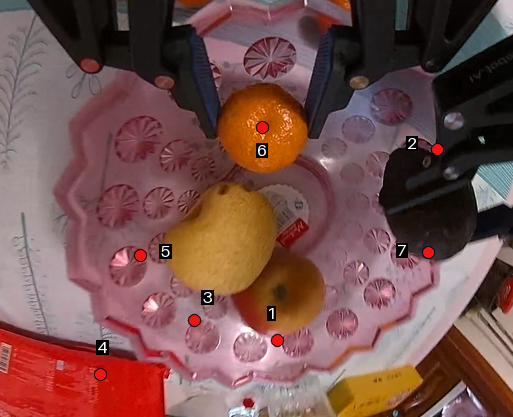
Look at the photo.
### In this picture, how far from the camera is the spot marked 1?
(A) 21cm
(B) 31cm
A

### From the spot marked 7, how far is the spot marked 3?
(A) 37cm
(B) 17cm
B

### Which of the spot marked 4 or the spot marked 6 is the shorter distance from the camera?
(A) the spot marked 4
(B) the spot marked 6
B

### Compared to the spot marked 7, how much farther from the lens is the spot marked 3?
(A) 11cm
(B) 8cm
B

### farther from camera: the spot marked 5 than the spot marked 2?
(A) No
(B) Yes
B

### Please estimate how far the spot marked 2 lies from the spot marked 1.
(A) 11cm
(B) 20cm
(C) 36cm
B

